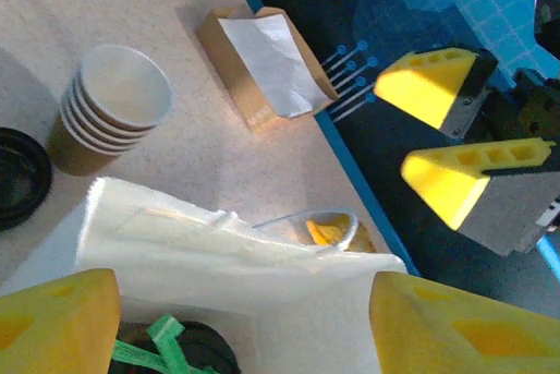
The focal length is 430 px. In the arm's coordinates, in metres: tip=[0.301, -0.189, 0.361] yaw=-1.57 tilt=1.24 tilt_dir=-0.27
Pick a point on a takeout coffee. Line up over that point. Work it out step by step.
Takeout coffee: pixel (181, 365)
Spot straight below the gripper: below the image
Offset right in the image ~ 0.080 m
Offset up in the image ~ 0.017 m
Image right, in the arm's axes = (cos(yaw), sin(yaw)) = (cos(-1.57), sin(-1.57)) = (0.001, -1.000)
Image up, in the arm's axes = (-sin(yaw), cos(yaw)) = (1.000, 0.001)
Move = offset right * image right + offset up * image up = 0.080 * (0.001, -1.000) + 0.017 * (1.000, 0.001) = (0.017, -0.080) m
Target = tip + move = (0.301, -0.189) + (0.017, -0.080) = (0.318, -0.269) m
Length of the move = sqrt(0.017**2 + (-0.080)**2) = 0.082 m
Lined up to begin with (within 0.02 m)? 0.082 >= 0.02, so no
